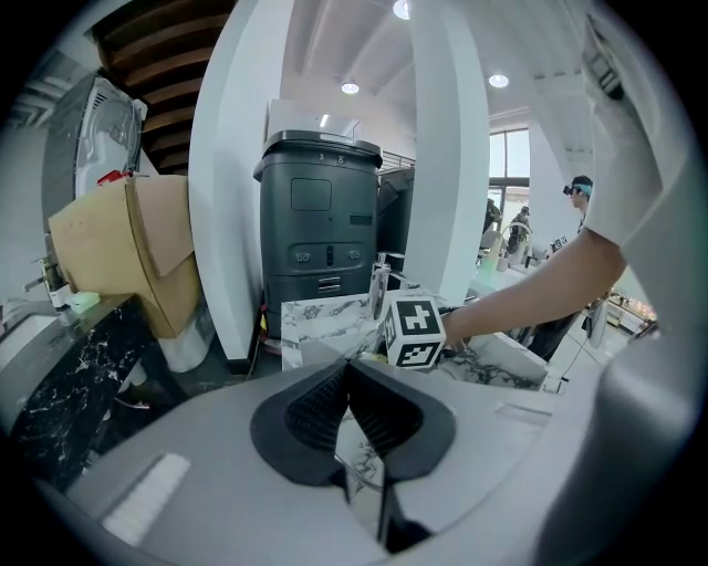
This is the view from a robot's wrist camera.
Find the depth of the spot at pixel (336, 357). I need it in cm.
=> It's 38.1 cm away.
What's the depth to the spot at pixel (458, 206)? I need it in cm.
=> Maybe 47.4 cm.
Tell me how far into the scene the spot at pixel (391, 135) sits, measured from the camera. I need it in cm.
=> Close to 440.1 cm.
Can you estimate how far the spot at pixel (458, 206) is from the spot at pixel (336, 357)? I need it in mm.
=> Somewhere around 594 mm.
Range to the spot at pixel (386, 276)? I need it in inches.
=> I'd estimate 14.9 in.
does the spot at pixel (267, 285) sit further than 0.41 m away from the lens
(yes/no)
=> Yes
